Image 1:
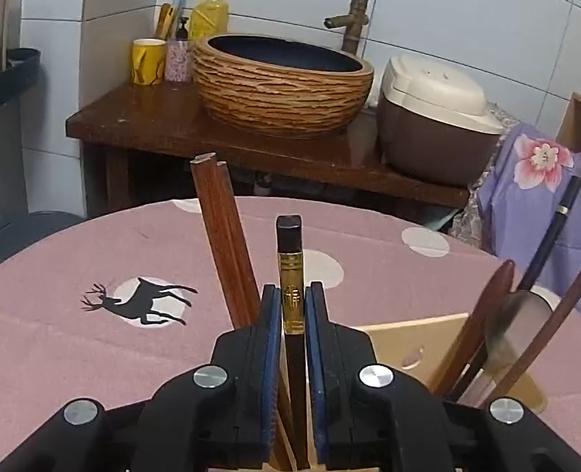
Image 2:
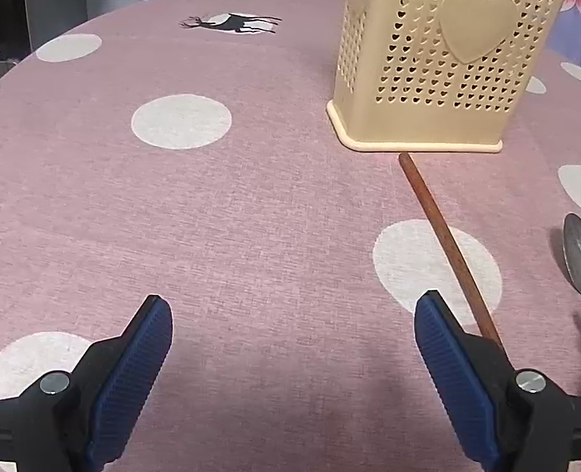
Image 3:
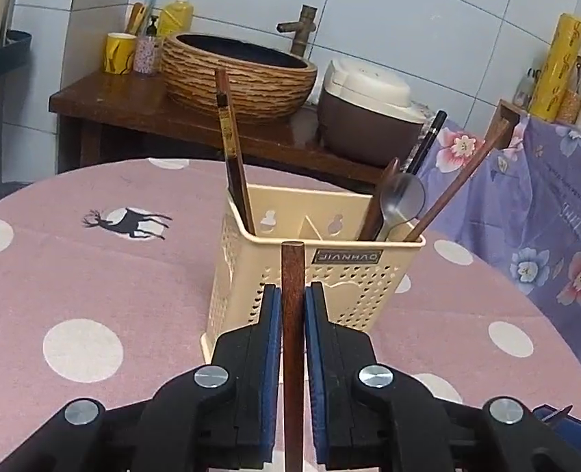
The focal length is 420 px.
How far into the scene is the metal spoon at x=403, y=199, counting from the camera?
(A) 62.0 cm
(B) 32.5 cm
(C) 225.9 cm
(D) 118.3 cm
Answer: B
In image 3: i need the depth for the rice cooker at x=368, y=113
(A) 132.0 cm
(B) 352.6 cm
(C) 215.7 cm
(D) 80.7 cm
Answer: D
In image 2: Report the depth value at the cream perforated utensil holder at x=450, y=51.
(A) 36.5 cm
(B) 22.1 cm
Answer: B
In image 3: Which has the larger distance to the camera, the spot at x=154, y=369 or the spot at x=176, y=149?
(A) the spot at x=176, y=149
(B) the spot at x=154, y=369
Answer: A
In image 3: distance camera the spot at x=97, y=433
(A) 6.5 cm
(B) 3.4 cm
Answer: A
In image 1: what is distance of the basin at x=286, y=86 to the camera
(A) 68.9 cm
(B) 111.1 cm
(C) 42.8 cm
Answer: A
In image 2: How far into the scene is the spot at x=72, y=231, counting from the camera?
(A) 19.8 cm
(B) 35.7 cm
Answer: A
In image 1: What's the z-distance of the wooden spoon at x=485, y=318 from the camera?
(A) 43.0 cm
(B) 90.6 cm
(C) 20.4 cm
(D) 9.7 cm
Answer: C
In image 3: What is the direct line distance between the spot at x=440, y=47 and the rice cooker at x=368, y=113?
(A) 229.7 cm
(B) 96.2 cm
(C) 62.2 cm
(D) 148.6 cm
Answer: C
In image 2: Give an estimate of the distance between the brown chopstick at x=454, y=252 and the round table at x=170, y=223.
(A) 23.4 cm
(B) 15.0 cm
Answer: B
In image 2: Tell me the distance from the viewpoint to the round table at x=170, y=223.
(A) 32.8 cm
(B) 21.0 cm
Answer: B
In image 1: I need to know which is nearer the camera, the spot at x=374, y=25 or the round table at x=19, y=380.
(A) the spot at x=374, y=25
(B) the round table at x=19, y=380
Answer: B
